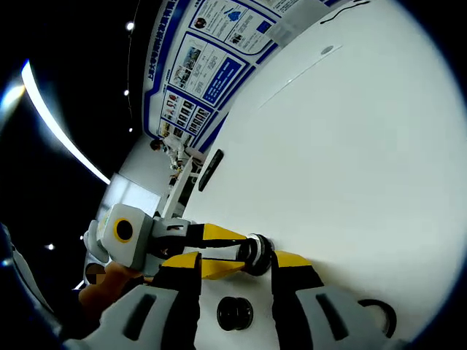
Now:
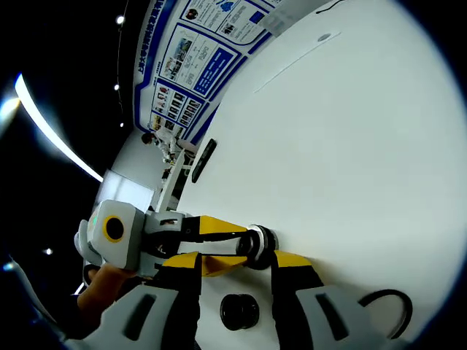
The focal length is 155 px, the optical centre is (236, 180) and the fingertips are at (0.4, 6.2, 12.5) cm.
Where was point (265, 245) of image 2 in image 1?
[262, 252]
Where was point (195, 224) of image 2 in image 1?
[199, 231]
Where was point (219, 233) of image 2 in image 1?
[221, 240]
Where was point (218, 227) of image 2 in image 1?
[220, 234]
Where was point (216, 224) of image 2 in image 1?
[218, 231]
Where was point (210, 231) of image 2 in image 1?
[213, 237]
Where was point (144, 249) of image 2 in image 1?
[150, 251]
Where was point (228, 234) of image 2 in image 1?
[229, 241]
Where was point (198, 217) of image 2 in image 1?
[203, 225]
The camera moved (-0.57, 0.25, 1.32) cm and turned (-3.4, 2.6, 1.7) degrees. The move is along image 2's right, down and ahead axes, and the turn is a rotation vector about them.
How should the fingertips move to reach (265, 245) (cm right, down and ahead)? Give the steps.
Same point in image 1: (262, 252)
Lens distortion: small
With the camera's turn undone = (262, 252) rotated by (3.4, -2.6, -1.7) degrees = (256, 240)
Disparity in x = 256 - 265 = -9 px, too small to triangulate
Depth: about 12.0 cm
Right of the camera: about 2.4 cm
Down from the camera: about 5.4 cm
From the fingertips = (right, down, depth) - fingertips = (2.4, 5.4, 12.0) - (0.4, 6.2, 12.5) = (2.0, -0.8, -0.5) cm
Between the fingers? maybe
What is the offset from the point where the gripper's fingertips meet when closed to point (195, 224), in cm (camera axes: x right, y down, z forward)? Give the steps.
Same point in image 1: (199, 231)
Lens distortion: small
With the camera's turn undone = (199, 231) rotated by (3.4, -2.6, -1.7) degrees = (194, 223)
Disparity in x = 194 - 195 = -1 px, too small to triangulate
Depth: about 15.0 cm
Right of the camera: about -4.2 cm
Down from the camera: about 4.5 cm
From the fingertips = (right, down, depth) - fingertips = (-4.2, 4.5, 15.0) - (0.4, 6.2, 12.5) = (-4.6, -1.7, 2.5) cm
Between the fingers? no
